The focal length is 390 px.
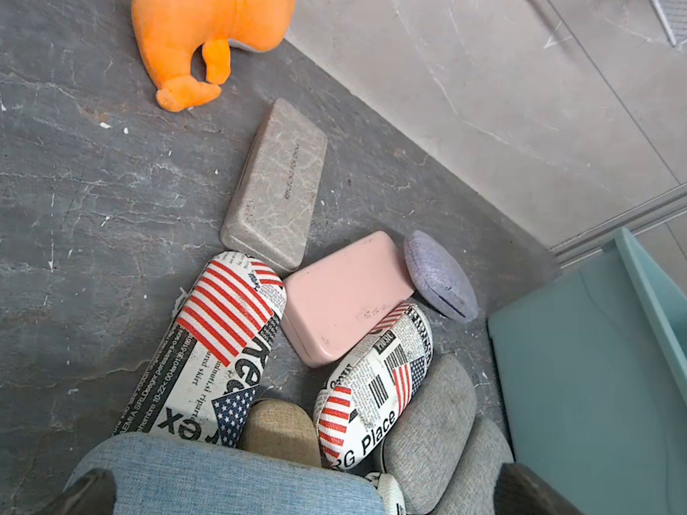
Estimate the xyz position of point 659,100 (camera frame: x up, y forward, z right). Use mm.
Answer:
(221, 653, 475)

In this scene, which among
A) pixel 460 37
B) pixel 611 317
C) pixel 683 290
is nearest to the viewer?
pixel 611 317

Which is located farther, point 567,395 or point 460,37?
point 460,37

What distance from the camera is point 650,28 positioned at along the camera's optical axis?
0.568 m

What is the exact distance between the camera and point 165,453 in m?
0.151

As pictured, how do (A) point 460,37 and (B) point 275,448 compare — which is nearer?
(B) point 275,448

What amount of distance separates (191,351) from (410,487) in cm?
18.2

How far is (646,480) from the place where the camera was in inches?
13.02

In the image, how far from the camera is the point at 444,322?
469mm

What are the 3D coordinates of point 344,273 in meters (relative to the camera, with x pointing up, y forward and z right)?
(-0.013, 0.338, -0.001)

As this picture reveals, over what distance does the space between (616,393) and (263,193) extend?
1.156 feet

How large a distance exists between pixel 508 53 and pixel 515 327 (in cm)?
35.9

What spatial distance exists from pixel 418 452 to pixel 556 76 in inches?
22.03

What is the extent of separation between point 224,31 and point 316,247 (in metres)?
0.207

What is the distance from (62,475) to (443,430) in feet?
0.868

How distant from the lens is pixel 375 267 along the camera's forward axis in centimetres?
37.1

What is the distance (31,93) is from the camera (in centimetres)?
25.0

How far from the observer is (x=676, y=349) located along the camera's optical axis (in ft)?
1.132

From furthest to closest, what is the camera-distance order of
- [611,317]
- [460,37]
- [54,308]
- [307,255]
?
[460,37] → [611,317] → [307,255] → [54,308]

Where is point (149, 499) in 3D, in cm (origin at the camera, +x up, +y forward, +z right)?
(-8.6, 14.0, -7.4)

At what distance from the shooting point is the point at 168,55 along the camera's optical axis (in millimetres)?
318

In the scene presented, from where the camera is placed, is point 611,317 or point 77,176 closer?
point 77,176

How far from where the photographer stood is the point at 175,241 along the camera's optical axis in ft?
0.899
